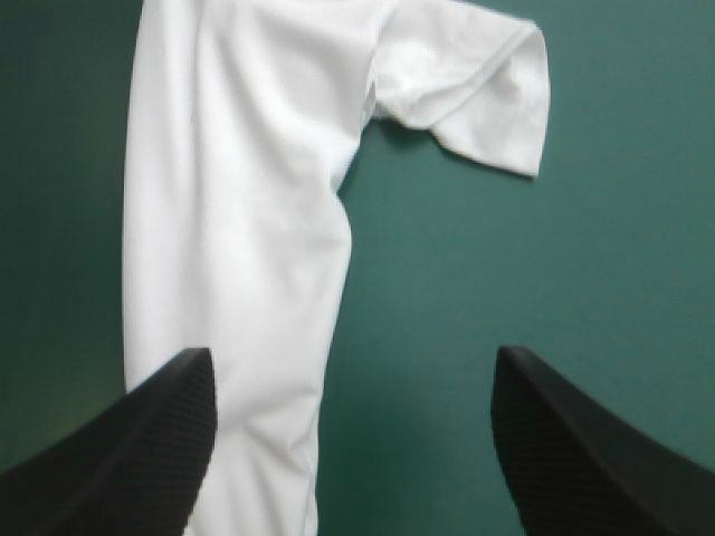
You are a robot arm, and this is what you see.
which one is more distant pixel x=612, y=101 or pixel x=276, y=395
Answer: pixel x=612, y=101
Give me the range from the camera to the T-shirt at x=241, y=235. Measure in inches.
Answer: 11.1
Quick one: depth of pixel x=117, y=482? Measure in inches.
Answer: 2.9
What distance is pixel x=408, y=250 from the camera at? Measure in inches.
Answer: 11.3
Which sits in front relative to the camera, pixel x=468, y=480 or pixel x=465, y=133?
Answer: pixel x=468, y=480
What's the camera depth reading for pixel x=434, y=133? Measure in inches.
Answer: 12.0
